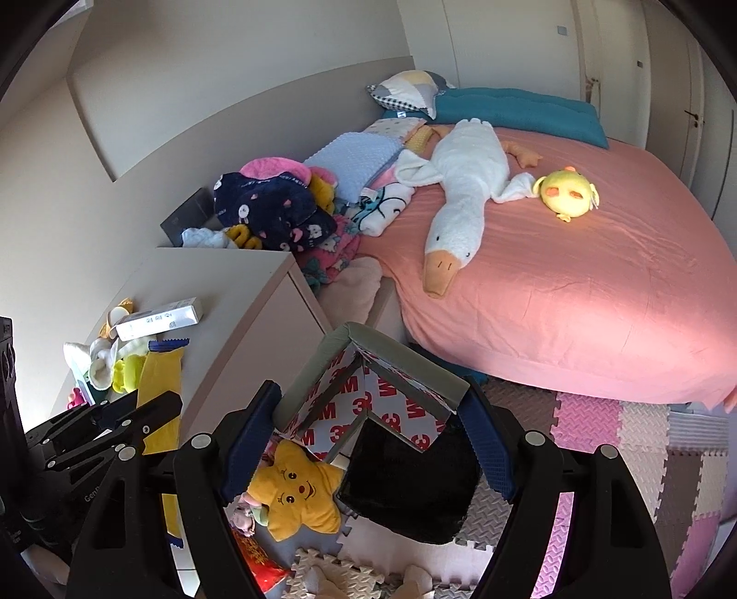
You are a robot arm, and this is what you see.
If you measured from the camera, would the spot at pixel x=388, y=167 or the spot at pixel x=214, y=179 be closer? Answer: the spot at pixel x=214, y=179
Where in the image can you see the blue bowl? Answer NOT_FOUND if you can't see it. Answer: NOT_FOUND
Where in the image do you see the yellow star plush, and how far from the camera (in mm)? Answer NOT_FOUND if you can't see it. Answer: x=295, y=498, 714 mm
